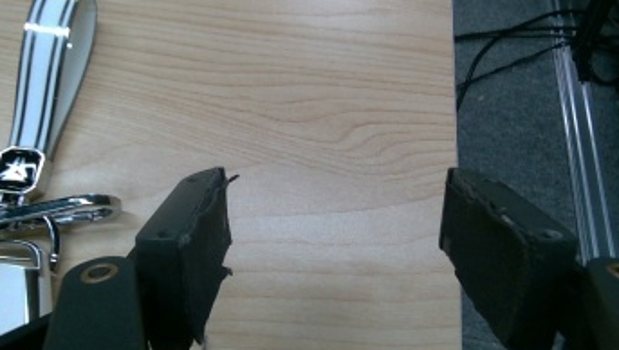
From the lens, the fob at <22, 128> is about 14.5 centimetres away.
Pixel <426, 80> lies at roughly 19.1 centimetres from the camera.
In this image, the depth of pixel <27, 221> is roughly 13.2 centimetres.
